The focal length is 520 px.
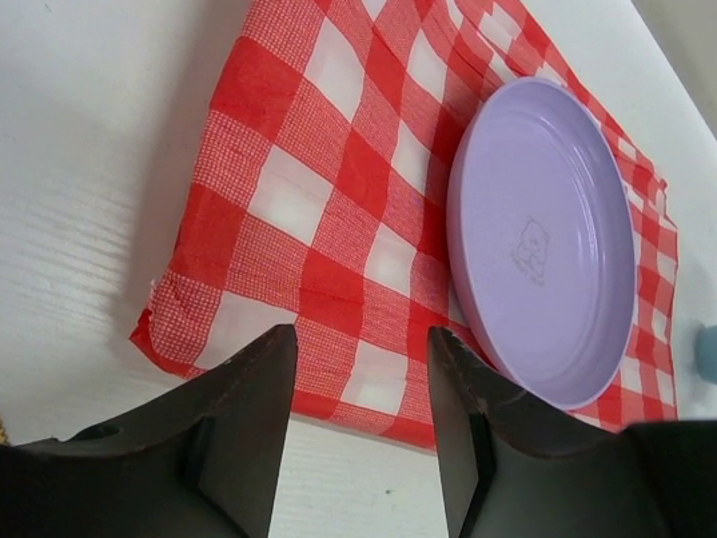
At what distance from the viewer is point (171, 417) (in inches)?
3.32

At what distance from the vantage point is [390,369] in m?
0.23

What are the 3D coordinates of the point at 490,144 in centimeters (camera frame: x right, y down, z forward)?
(7.7, -7.2, 30.1)

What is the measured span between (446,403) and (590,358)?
0.27 metres

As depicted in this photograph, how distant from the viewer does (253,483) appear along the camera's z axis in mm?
102

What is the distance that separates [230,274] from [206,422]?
0.327 feet

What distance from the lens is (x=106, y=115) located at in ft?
0.60

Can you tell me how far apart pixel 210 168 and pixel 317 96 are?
0.179 feet

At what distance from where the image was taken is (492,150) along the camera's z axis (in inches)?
11.90

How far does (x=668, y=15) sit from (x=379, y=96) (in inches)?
18.57

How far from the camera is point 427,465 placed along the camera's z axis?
260 millimetres

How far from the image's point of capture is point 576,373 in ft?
1.06

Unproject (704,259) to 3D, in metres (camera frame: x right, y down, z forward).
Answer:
(0.393, -0.011, 0.567)

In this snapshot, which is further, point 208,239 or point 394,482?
point 394,482

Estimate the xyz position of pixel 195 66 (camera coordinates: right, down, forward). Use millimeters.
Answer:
(-63, -78, 206)

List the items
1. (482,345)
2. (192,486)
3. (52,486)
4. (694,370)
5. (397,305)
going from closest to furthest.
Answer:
(52,486) < (192,486) < (397,305) < (482,345) < (694,370)

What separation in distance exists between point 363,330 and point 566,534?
17.0 cm

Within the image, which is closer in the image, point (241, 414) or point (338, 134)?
point (241, 414)

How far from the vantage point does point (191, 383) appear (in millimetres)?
101

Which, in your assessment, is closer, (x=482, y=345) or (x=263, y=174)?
(x=263, y=174)

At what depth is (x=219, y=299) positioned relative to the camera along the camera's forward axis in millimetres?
173

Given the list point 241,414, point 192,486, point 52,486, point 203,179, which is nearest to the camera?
point 52,486

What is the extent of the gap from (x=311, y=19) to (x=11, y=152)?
111mm
